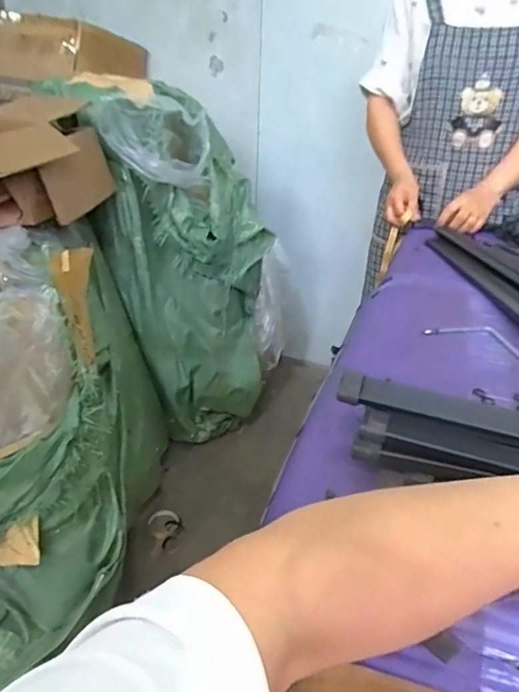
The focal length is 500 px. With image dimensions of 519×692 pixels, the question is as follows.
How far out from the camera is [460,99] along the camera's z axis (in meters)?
1.089

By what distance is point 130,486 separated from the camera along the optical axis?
1354 mm

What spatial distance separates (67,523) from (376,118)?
113.8 cm

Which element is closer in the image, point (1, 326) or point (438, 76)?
point (1, 326)

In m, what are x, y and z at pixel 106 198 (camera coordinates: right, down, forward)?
(-0.409, -0.394, 1.324)

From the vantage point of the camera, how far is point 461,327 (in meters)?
0.608

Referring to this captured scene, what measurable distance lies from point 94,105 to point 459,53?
2.806 ft

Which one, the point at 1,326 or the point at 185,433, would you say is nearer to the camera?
the point at 1,326

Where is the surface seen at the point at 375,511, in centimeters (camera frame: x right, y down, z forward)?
(5.7, 8.1, 24.2)

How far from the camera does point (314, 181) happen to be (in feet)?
6.466

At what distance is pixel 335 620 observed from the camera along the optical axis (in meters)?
0.212

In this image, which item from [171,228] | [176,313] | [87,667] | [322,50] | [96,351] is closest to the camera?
[87,667]

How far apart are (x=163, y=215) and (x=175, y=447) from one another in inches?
30.16

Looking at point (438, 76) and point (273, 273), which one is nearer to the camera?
point (438, 76)

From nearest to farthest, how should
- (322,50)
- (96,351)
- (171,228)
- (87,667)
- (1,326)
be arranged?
(87,667)
(1,326)
(96,351)
(171,228)
(322,50)

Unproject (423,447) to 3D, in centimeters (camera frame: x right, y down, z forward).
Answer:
(11.7, 7.2, 35.3)

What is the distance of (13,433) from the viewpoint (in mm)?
904

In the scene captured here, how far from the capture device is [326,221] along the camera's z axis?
199.8 cm

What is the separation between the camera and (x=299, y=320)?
1966 mm

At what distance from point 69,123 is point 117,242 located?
32.9 cm

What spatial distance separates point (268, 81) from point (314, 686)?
6.599 feet

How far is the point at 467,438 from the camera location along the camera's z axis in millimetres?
353

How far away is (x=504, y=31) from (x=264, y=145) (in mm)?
1060
